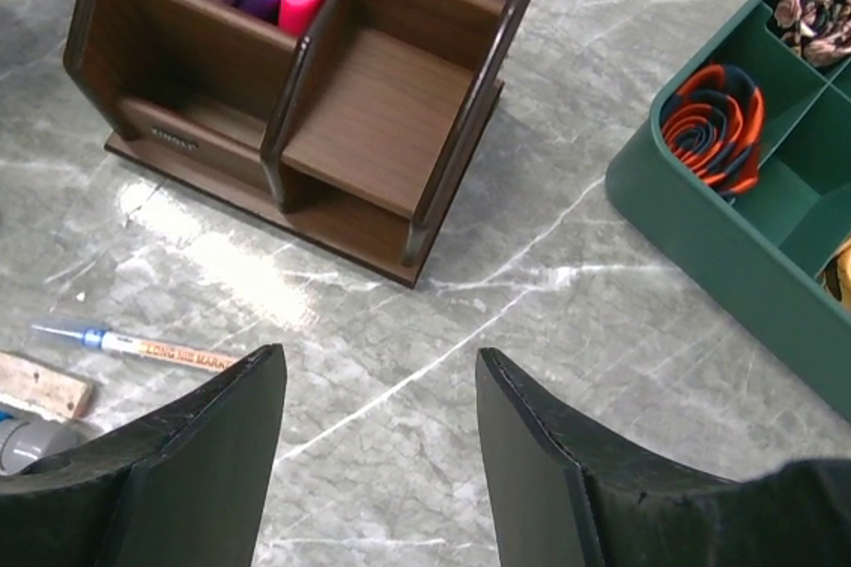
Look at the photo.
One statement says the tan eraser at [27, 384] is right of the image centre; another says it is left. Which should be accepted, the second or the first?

The second.

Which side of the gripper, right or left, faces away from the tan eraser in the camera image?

Right.

